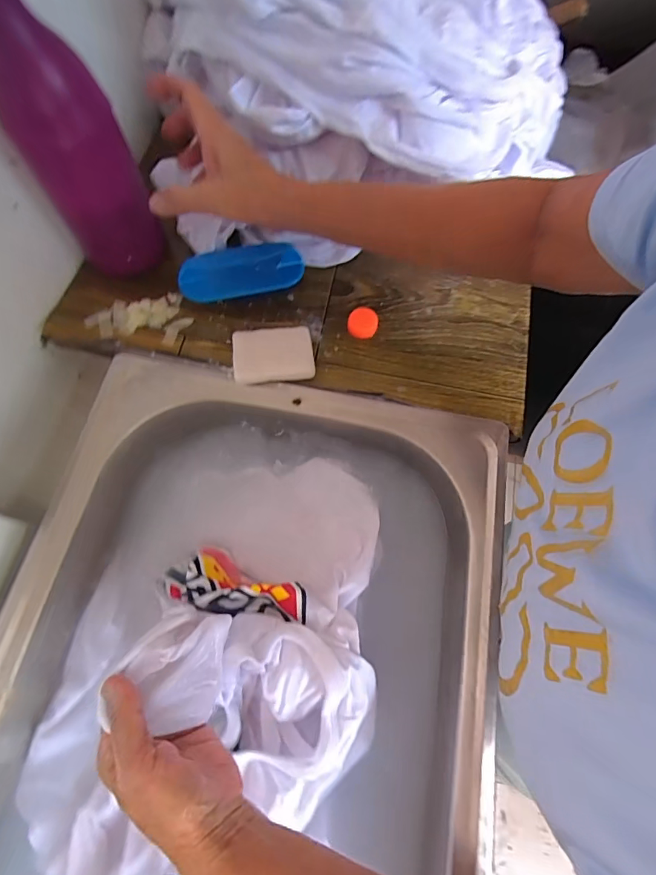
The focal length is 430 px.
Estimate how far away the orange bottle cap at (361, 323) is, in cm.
46.0
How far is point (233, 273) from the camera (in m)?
0.44
